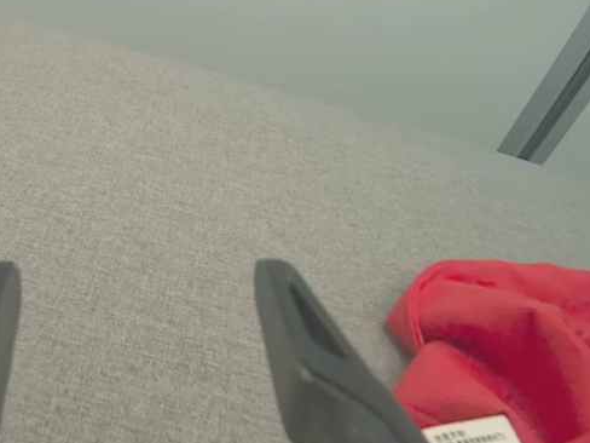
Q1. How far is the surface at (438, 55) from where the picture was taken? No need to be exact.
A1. It's about 0.72 m away.

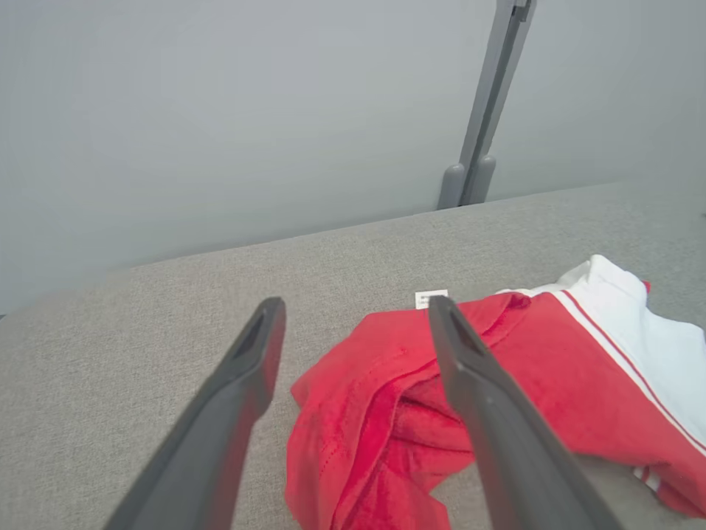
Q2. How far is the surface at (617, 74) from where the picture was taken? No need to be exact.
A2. It's about 0.62 m away.

